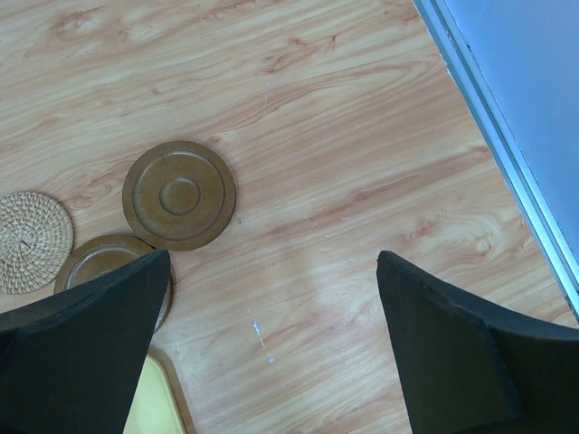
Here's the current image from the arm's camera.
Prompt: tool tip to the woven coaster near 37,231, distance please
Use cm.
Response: 30 centimeters

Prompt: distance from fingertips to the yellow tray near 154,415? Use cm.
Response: 26 centimeters

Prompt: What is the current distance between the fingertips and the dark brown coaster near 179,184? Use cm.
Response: 23 centimeters

